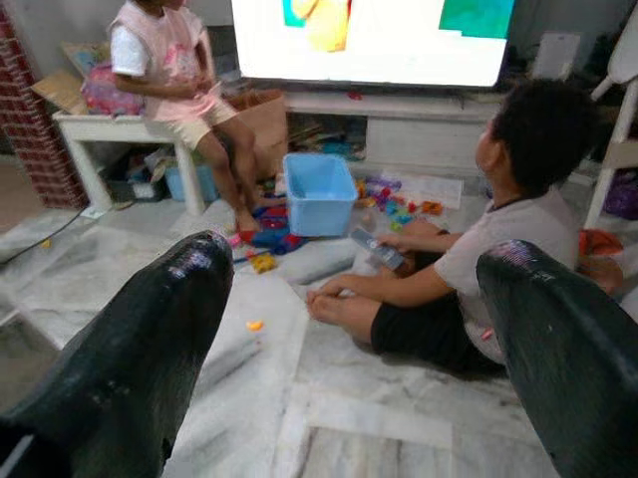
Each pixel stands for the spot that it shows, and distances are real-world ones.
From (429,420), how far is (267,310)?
0.525 meters

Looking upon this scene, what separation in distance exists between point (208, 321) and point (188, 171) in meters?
1.500

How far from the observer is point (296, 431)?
909 millimetres

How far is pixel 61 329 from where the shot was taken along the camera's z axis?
1.148 m

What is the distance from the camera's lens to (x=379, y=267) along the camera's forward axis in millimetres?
1321

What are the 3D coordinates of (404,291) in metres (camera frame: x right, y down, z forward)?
(0.199, 0.130, 0.941)

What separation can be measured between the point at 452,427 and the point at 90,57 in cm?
177.7

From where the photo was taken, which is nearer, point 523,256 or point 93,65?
point 523,256

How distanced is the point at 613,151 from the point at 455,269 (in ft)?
2.582

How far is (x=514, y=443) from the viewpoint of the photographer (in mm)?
889

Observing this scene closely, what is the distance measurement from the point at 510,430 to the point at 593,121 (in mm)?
679

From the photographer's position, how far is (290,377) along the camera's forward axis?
3.326ft

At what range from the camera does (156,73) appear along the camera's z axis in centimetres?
123.5

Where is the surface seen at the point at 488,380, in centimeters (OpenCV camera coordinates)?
(42.5, 36.4, 100.6)

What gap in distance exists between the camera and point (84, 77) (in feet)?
5.055

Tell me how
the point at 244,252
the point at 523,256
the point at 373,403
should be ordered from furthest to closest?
the point at 244,252 → the point at 373,403 → the point at 523,256

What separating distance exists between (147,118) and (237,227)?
1.588 ft

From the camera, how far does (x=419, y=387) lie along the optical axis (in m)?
0.992

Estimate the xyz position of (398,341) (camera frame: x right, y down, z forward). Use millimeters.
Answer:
(192, 256, 979)

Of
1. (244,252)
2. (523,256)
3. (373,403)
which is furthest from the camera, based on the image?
(244,252)

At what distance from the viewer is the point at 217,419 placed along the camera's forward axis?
931 mm
